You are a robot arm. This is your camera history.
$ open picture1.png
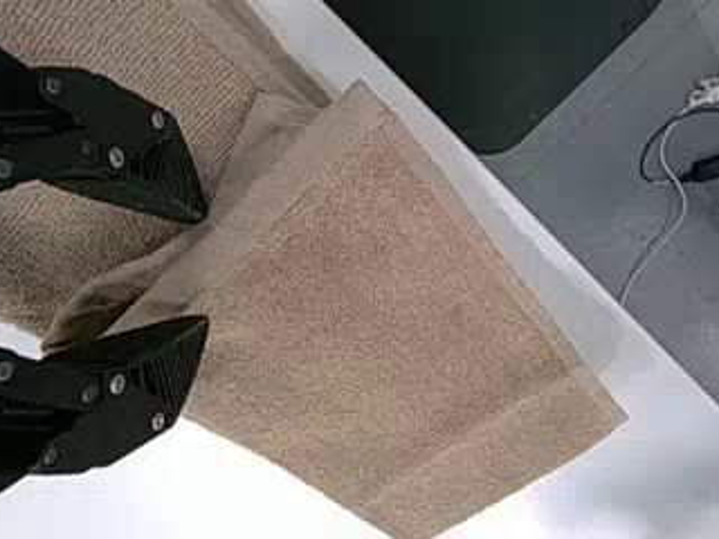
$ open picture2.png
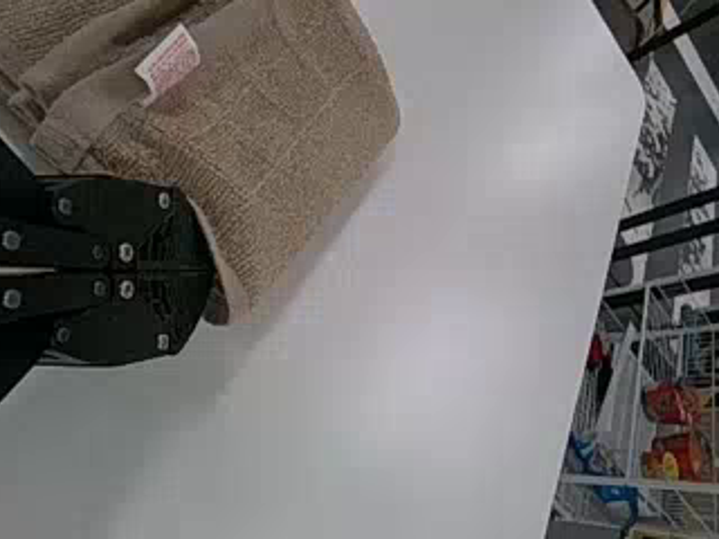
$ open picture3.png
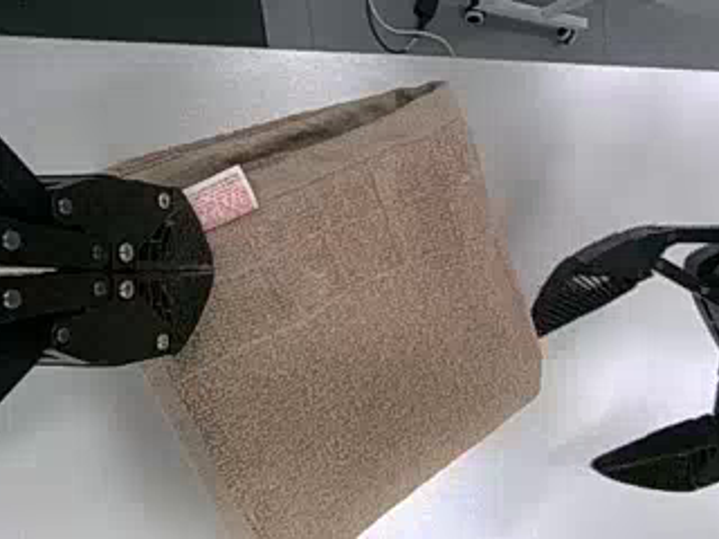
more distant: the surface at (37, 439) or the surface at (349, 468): surface at (349, 468)
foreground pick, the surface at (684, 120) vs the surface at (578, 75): surface at (578, 75)
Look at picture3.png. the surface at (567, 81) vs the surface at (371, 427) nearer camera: surface at (371, 427)
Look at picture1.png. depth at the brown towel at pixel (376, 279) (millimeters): 230
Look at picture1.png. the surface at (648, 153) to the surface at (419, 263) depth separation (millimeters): 928
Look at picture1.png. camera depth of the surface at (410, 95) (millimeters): 207
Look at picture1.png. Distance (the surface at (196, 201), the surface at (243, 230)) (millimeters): 21
